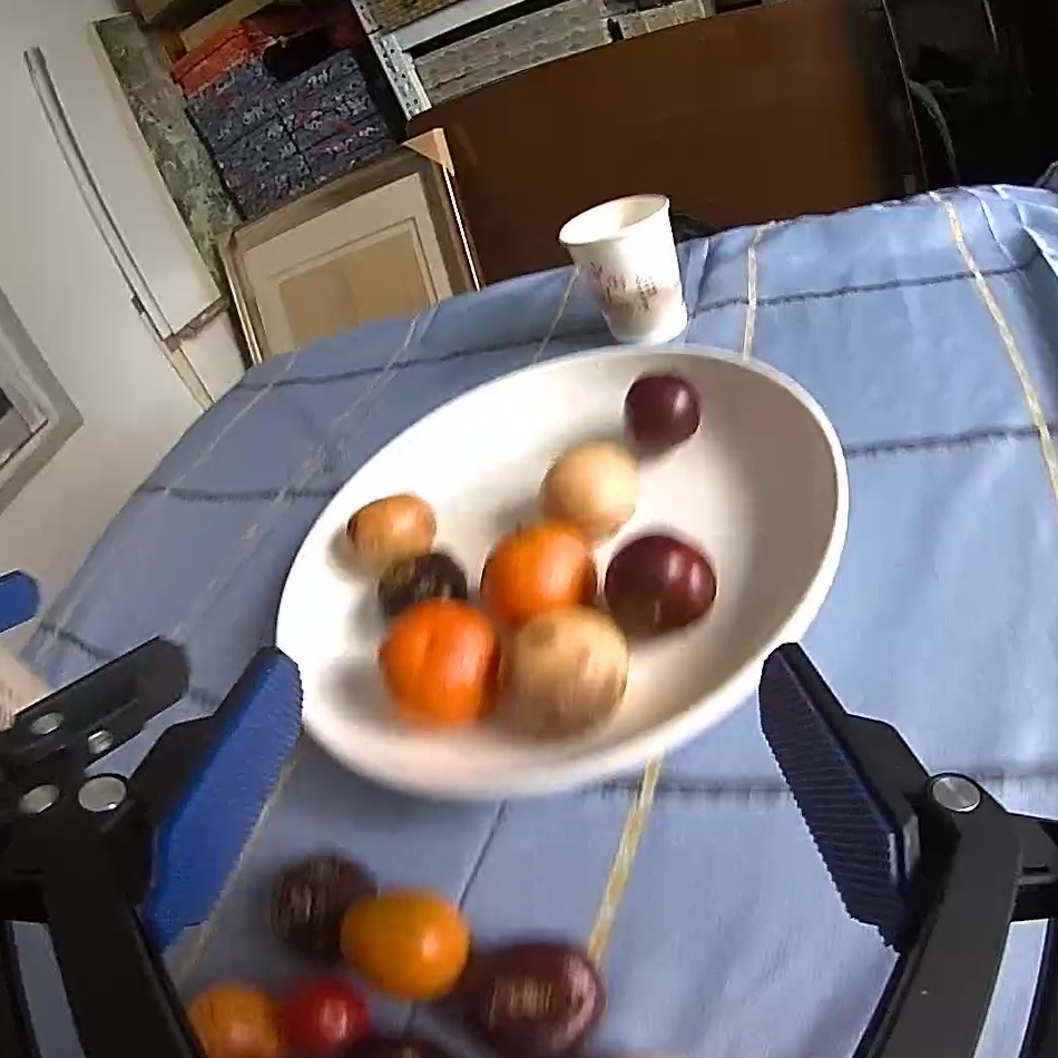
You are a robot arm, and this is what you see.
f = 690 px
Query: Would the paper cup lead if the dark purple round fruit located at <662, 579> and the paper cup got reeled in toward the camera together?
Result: No.
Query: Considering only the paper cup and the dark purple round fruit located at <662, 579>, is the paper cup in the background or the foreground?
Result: The background.
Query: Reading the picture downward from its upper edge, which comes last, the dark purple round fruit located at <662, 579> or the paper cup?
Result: The dark purple round fruit.
